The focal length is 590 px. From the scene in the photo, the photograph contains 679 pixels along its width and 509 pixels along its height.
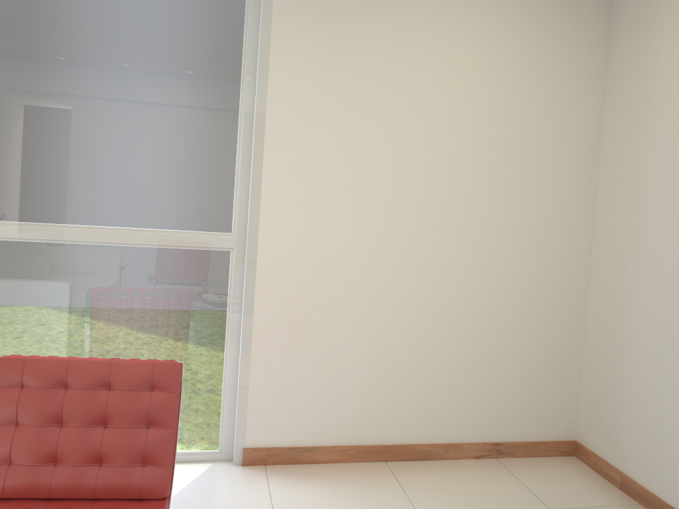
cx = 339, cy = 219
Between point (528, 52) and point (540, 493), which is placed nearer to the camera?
point (540, 493)

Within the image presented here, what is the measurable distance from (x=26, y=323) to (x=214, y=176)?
48.3 inches

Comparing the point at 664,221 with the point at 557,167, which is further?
the point at 557,167

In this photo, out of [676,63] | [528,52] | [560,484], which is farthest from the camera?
[528,52]

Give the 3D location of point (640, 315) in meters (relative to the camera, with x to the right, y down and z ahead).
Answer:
(1.64, 0.52, 3.20)

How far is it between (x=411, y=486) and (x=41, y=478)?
1.84m

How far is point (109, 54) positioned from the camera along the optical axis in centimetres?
306

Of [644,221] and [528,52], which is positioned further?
[528,52]

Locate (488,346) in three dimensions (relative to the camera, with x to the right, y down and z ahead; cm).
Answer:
(89, 76, 352)

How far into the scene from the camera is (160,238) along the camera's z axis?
3.15 meters

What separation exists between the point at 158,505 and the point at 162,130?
1.83 metres

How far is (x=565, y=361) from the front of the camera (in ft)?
11.9

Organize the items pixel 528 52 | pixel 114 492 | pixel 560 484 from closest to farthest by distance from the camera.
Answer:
pixel 114 492, pixel 560 484, pixel 528 52

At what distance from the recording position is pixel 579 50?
11.7 ft

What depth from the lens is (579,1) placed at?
3.54m

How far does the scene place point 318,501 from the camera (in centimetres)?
291

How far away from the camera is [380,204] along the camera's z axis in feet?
11.0

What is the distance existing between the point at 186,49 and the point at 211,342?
63.1 inches

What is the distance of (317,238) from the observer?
327 centimetres

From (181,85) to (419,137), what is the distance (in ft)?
4.42

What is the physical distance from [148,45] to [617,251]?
2.86 meters

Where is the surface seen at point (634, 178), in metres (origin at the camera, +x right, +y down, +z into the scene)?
(1.66, -0.23, 3.30)

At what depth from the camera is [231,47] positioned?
3.19 meters
